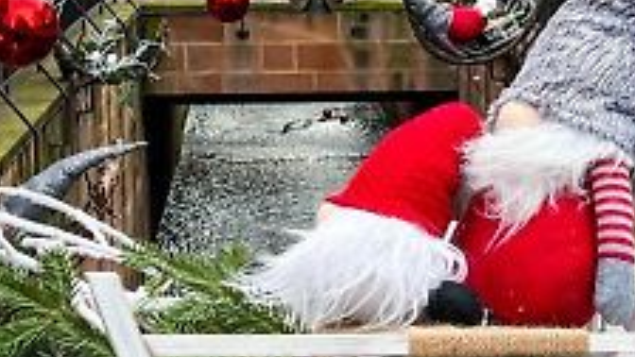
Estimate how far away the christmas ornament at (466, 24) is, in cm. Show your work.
Edge pixels: (464, 4), (464, 44)
Physical span ≈ 20.2 cm
Apparent span = 44 − 4 = 40 px
Focal length ≈ 1890 px
Depth = focal length × physical span / apparent span = 1890 × 20.2 / 40 = 954.5 cm
